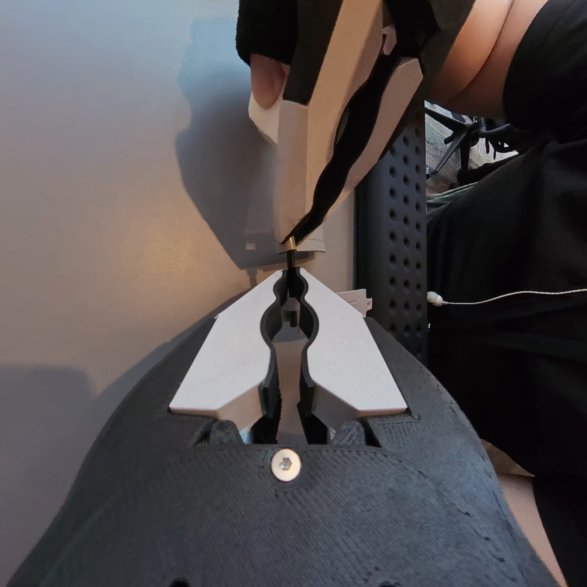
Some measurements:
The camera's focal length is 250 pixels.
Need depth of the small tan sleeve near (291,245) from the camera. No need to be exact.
About 14 cm.
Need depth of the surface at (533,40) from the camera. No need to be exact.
About 23 cm.
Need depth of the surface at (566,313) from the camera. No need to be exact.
About 20 cm.
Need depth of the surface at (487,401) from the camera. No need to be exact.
About 25 cm.
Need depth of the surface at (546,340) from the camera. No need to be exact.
About 21 cm.
